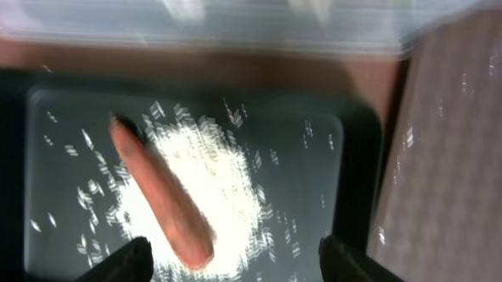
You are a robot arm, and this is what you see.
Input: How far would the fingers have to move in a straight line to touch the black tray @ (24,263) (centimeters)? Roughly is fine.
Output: 22
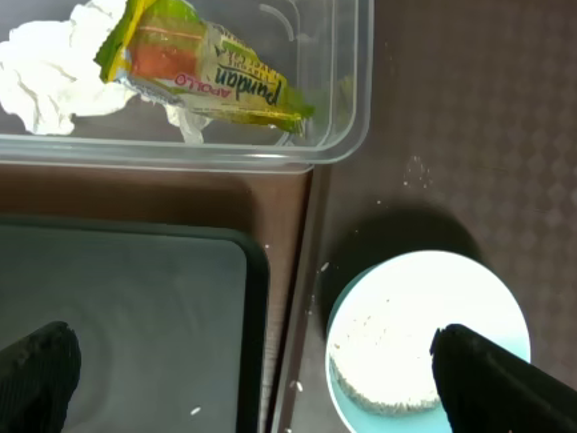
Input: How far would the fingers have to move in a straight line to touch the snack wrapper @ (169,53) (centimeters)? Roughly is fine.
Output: 17
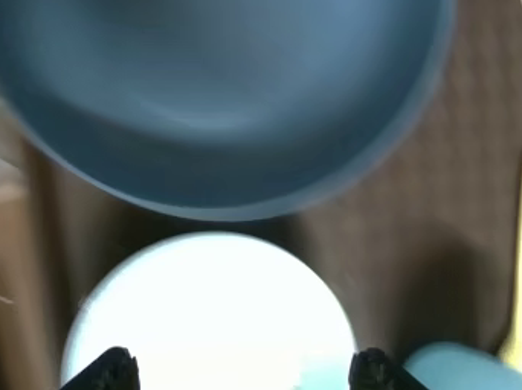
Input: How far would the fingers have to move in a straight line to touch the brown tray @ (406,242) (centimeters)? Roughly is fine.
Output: 20
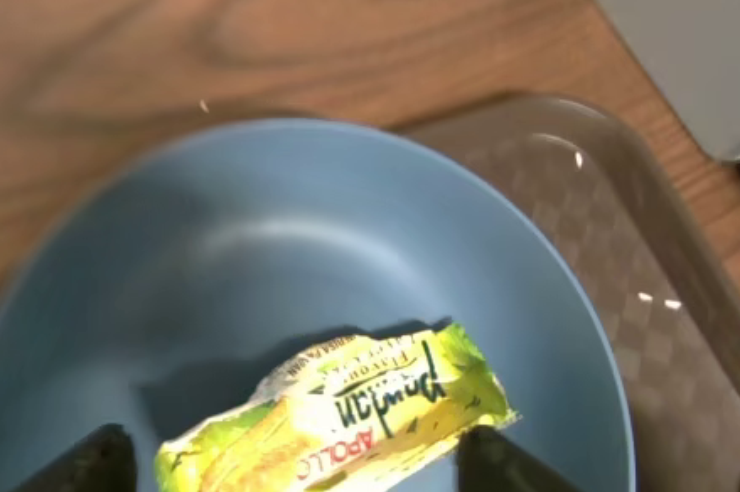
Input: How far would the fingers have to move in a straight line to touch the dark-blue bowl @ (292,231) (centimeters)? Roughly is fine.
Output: 13
